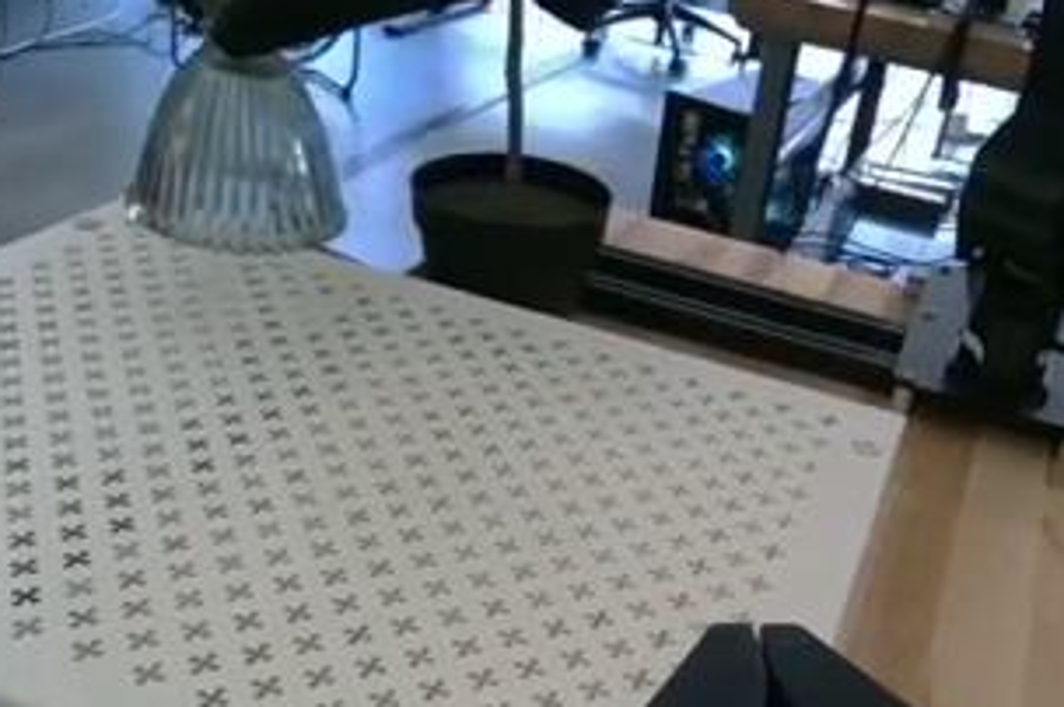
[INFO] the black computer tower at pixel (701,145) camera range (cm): 270.8
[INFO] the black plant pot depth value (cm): 65.8
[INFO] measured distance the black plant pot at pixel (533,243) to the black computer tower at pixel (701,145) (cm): 216.6
